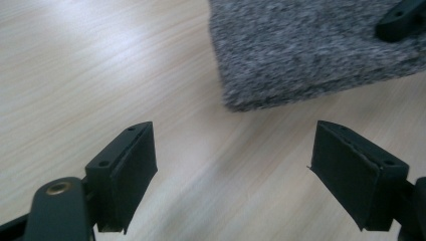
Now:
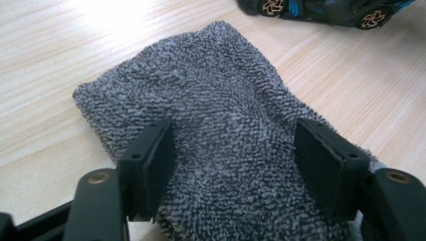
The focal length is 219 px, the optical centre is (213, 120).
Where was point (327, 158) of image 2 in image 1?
on the gripper
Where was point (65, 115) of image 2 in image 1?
hidden
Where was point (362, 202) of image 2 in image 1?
on the gripper
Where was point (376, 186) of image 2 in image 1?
on the gripper
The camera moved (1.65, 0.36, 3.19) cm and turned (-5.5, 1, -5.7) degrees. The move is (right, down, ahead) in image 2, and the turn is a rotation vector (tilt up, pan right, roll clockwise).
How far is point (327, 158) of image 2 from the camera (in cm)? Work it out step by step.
Same point in image 1: it moves with the camera, so can't triangulate
Estimated depth ~ 7.7 cm
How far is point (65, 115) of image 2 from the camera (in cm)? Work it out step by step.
Same point in image 1: hidden, so can't triangulate
Estimated depth ~ 12.4 cm
